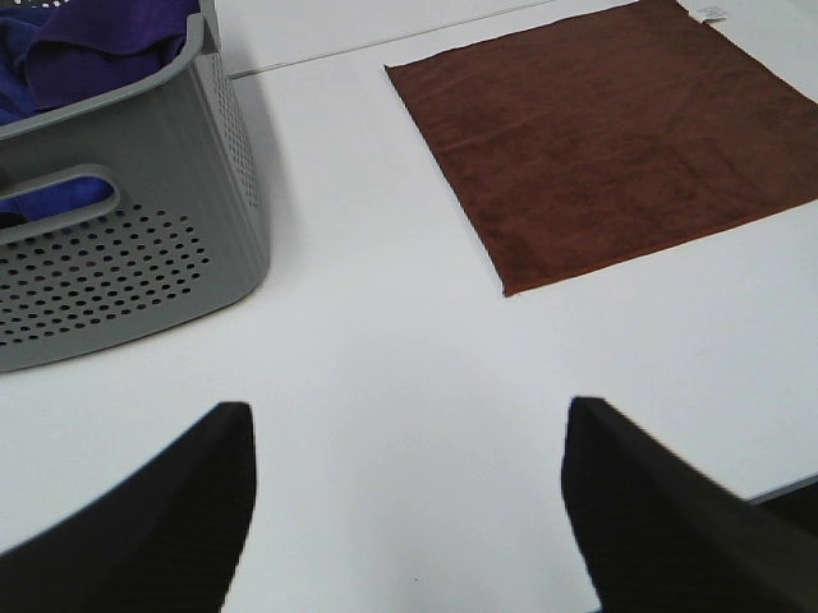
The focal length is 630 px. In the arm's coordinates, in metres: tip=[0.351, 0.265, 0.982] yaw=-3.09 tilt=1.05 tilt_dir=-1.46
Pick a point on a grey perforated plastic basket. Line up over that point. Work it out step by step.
Grey perforated plastic basket: at (129, 244)
Going straight down, the gripper lands: below the picture
Gap right in the picture: about -0.183 m
Gap up in the picture: about 0.212 m
Picture right, in the arm's axes = (cos(yaw), sin(yaw)) = (cos(-3.09), sin(-3.09)) = (-0.999, -0.052)
Picture up, in the arm's axes = (-sin(yaw), cos(yaw)) = (0.052, -0.999)
Move = gap right * picture right + gap up * picture up = -0.183 * (-0.999, -0.052) + 0.212 * (0.052, -0.999) = (0.194, -0.202) m
Target = tip + move = (0.351, 0.265) + (0.194, -0.202) = (0.545, 0.063) m
Length of the move = sqrt(0.194^2 + (-0.202)^2) = 0.280 m
Lined up before the move (within 0.02 m)? 0.280 >= 0.02, so no
